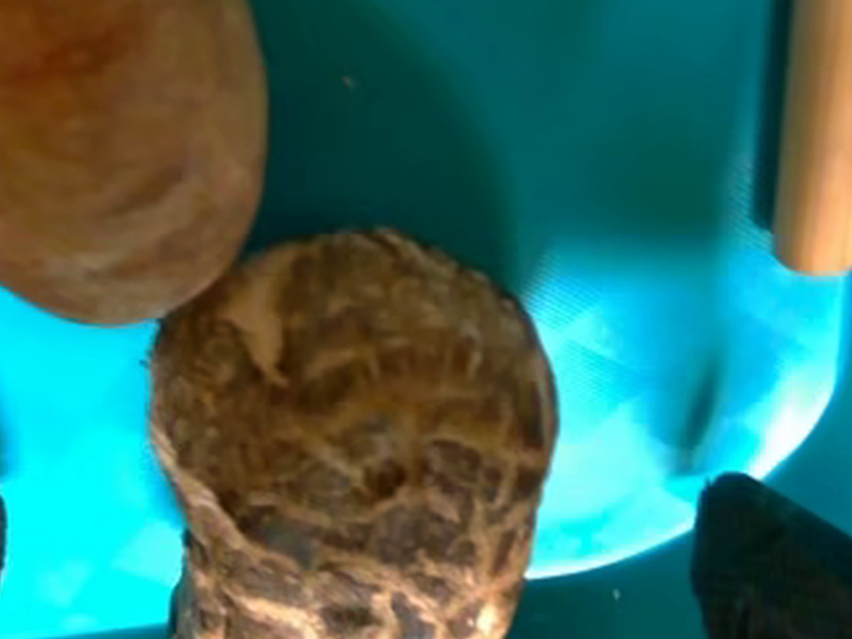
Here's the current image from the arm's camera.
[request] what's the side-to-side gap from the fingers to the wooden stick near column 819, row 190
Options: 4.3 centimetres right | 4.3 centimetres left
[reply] 4.3 centimetres right
